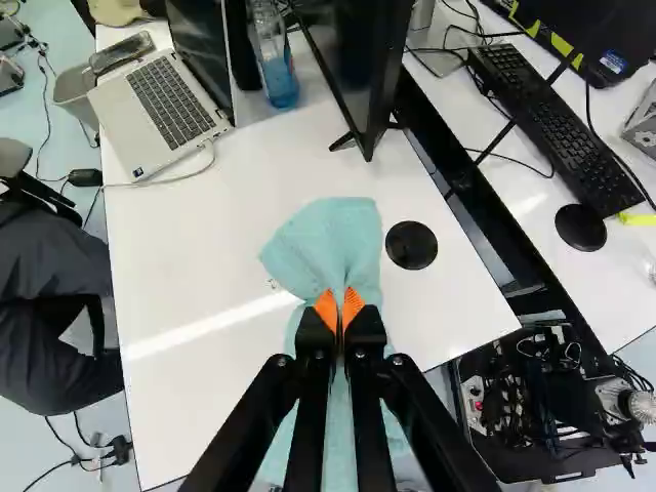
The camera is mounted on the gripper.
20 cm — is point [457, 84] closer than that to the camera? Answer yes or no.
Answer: No
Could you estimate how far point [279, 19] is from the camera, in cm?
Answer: I'd say 41.0 cm.
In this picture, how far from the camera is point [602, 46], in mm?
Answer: 335 mm.
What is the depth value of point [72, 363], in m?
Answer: Approximately 0.631 m.
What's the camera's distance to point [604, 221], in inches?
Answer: The camera is 16.7 in from point [604, 221].
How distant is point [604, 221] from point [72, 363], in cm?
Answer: roughly 124.8 cm
